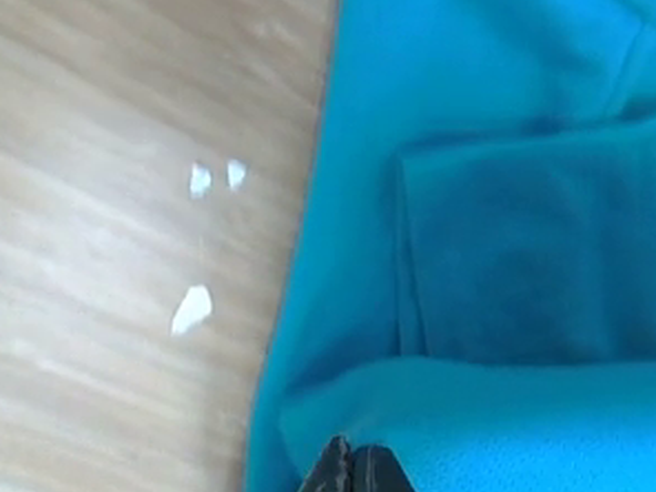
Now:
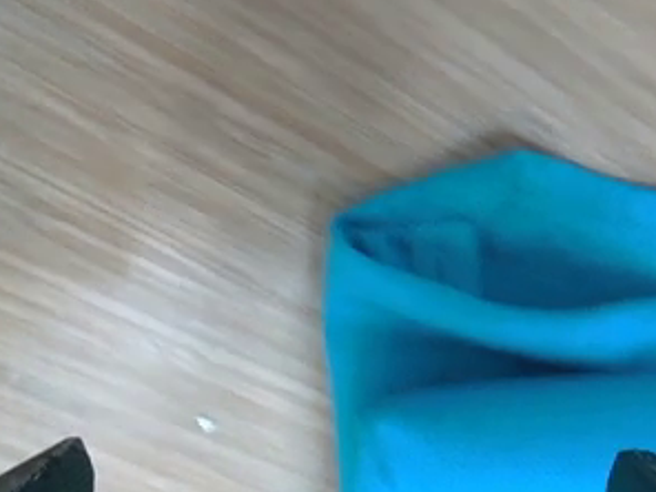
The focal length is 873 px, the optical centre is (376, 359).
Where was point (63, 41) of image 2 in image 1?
out of view
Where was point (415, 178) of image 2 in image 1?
out of view
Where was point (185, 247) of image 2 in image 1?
out of view
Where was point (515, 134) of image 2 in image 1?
out of view
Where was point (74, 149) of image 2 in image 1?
out of view
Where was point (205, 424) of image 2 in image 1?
out of view
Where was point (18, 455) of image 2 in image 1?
out of view
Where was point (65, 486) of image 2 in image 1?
on the gripper
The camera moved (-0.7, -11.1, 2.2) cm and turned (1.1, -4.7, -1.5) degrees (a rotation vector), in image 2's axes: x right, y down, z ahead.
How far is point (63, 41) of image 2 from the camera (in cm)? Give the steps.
Match in image 1: out of view, so can't triangulate
Estimated depth ≈ 16.0 cm
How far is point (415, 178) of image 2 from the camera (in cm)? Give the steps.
Match in image 1: out of view, so can't triangulate
Estimated depth ≈ 18.3 cm
